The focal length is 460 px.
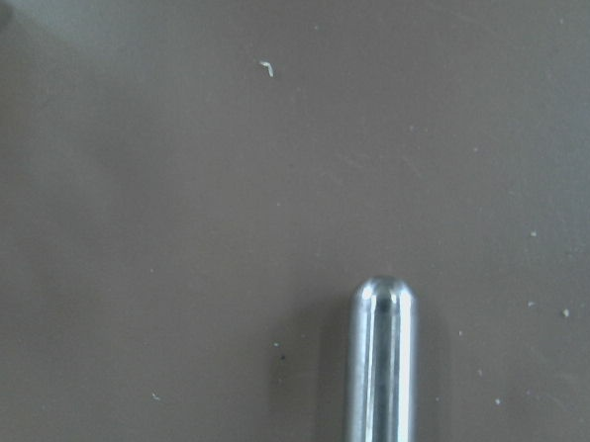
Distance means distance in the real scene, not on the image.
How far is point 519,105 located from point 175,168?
13.9 cm

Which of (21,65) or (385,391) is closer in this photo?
(385,391)

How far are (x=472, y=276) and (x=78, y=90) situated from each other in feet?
0.583

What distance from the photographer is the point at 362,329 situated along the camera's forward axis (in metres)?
0.166

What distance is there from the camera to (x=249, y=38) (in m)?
0.193

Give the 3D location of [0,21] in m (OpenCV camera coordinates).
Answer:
(-0.130, -0.088, 0.204)

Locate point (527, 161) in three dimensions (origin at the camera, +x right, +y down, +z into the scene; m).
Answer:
(0.089, -0.023, 0.176)

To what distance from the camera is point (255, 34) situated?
193 mm

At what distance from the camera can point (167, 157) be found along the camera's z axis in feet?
0.620

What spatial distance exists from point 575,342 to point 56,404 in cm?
19.8

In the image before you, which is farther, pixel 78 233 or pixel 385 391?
pixel 78 233

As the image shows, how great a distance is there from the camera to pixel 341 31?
0.190 metres

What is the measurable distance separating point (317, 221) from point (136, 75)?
0.099 m

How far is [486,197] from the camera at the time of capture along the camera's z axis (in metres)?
0.176

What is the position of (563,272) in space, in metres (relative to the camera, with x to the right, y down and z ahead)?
(0.100, 0.019, 0.170)

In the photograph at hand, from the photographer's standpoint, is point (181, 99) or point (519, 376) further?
point (181, 99)

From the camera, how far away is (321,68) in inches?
7.42

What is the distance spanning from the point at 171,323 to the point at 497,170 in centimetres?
14.0

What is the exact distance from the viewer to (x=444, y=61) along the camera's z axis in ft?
0.604

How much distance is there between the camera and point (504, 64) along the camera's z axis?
18.2 cm

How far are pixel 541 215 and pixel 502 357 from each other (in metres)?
0.056
